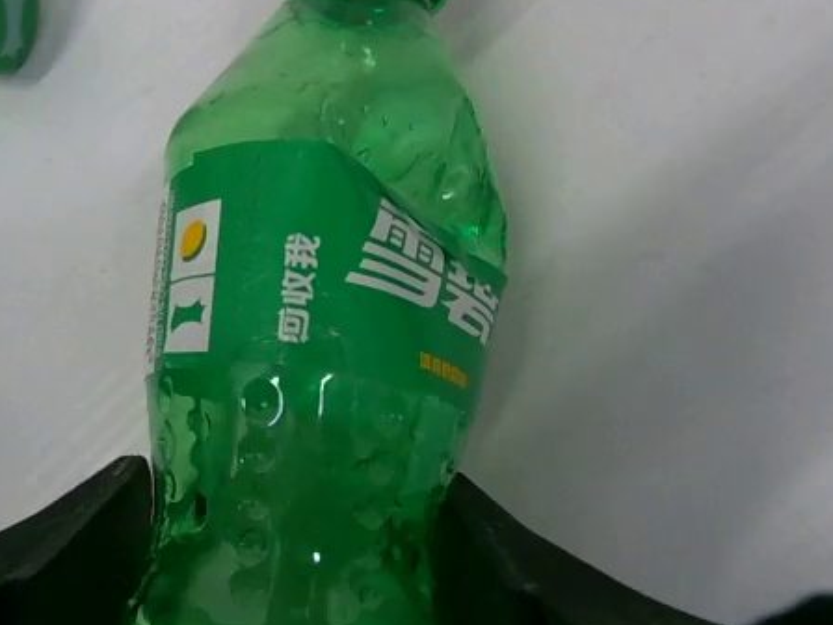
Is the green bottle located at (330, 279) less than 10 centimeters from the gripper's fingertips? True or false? true
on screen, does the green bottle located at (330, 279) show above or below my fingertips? above
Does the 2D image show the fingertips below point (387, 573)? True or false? false
